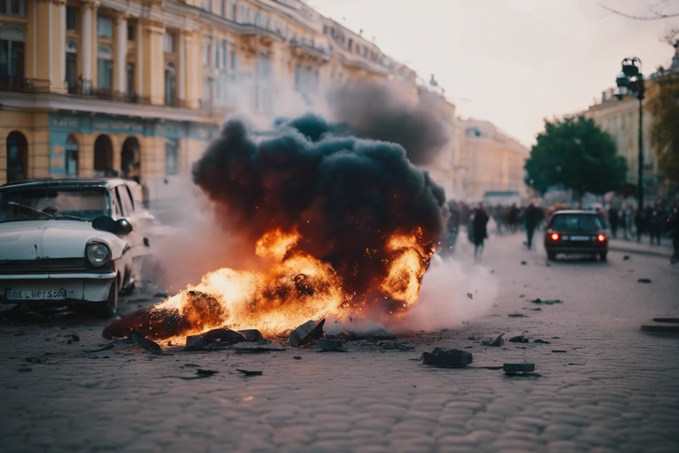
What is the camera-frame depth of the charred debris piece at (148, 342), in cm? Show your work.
Edges: (130, 335), (161, 351)
Physical size across the line of sight ≈ 36.2 cm
Size in pixels = √((161 - 130)² + (351 - 335)²) = 35 px
Focal length ≈ 820 px
Depth = focal length × physical size / size in pixels = 820 × 36.2 / 35 = 848.1 cm
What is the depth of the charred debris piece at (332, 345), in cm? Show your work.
Edges: (316, 345), (343, 345)
Physical size across the line of sight ≈ 28.7 cm
Size in pixels = 343 - 316 = 27 px
Depth = focal length × physical size / size in pixels = 820 × 28.7 / 27 = 871.6 cm
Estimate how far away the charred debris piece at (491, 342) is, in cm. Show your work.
Edges: (481, 342), (505, 333)
Physical size across the line of sight ≈ 29.0 cm
Size in pixels = √((505 - 481)² + (342 - 333)²) = 26 px
Depth = focal length × physical size / size in pixels = 820 × 29.0 / 26 = 914.6 cm
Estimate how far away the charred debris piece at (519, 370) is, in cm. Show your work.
Edges: (502, 369), (535, 369)
Physical size across the line of sight ≈ 29.0 cm
Size in pixels = 535 - 502 = 33 px
Depth = focal length × physical size / size in pixels = 820 × 29.0 / 33 = 720.6 cm
